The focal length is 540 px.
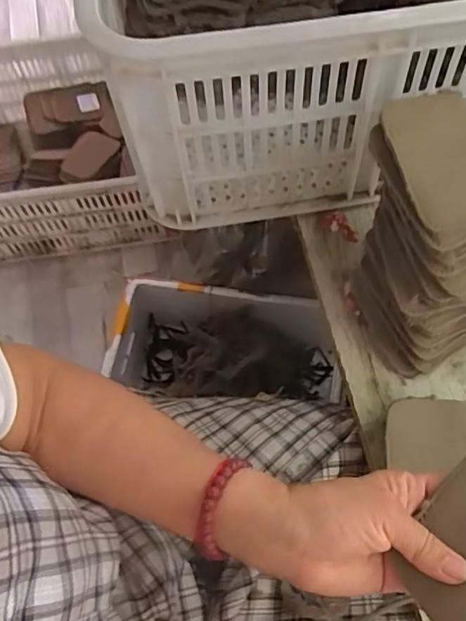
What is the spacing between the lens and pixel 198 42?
39.9 centimetres

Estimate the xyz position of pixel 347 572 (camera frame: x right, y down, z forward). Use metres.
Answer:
(0.067, 0.154, 0.294)

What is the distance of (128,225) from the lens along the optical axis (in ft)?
4.067

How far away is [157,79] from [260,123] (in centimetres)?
9.1

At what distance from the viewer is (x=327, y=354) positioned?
1062mm

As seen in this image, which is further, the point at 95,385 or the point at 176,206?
the point at 176,206

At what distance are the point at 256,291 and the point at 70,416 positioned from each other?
644 millimetres

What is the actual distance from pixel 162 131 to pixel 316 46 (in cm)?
13.4

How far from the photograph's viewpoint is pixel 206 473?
320mm

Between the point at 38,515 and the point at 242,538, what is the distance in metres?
0.126

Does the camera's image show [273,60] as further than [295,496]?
Yes

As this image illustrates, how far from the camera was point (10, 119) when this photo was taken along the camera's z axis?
1509mm

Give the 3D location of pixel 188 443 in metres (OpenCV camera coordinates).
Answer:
(-0.028, 0.087, 0.345)

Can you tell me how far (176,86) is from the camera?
1.402ft

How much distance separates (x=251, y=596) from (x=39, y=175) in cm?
114.9

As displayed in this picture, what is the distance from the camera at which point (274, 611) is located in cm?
42.5

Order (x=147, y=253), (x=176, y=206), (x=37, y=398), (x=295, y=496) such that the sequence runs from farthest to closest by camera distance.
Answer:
(x=147, y=253)
(x=176, y=206)
(x=37, y=398)
(x=295, y=496)

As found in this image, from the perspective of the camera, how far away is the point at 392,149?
396mm

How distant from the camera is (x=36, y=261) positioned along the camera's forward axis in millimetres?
1266

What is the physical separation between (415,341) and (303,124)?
0.201 m

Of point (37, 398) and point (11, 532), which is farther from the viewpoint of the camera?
point (37, 398)

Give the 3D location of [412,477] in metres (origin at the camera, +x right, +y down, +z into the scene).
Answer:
(0.112, 0.104, 0.319)

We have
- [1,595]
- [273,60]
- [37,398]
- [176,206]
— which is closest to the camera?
[1,595]
